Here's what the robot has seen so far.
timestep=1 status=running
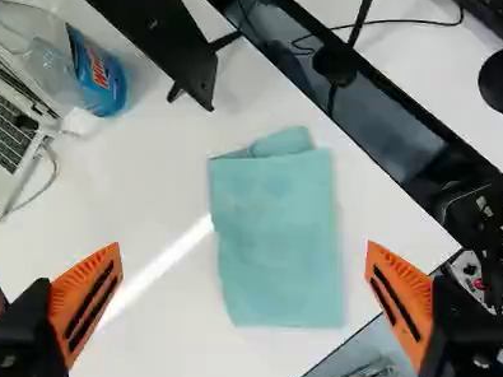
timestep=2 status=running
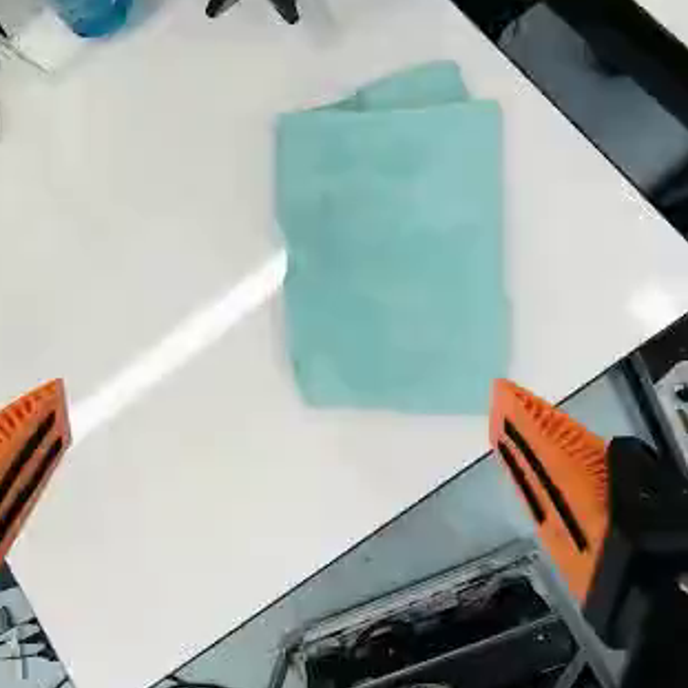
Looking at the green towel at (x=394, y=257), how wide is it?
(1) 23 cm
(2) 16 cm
(2) 16 cm
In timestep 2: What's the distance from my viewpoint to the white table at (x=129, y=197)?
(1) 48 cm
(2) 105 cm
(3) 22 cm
(1) 48 cm
